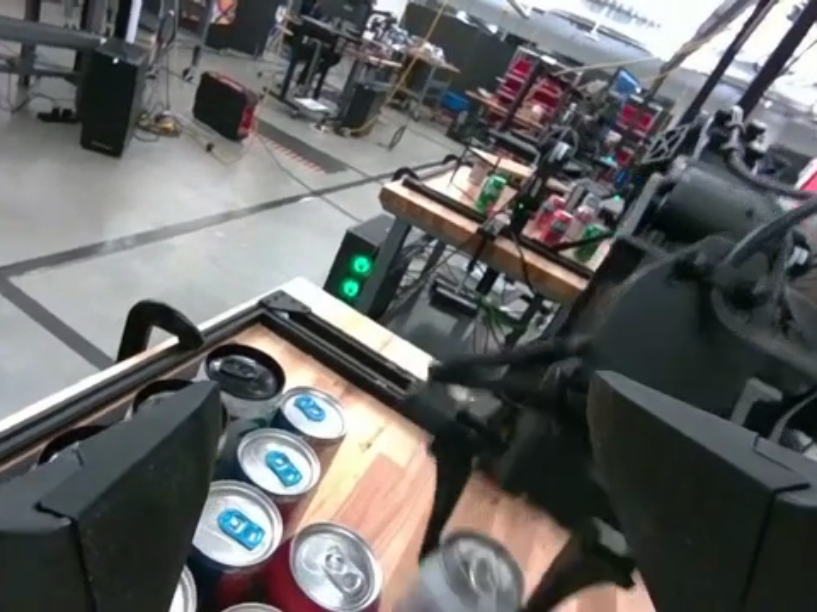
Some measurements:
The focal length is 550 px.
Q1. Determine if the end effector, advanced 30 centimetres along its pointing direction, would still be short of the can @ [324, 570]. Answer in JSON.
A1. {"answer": false}

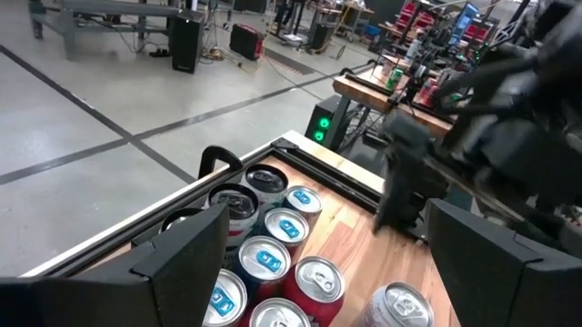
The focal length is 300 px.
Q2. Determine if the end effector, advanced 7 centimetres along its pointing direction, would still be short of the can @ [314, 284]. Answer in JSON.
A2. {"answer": true}

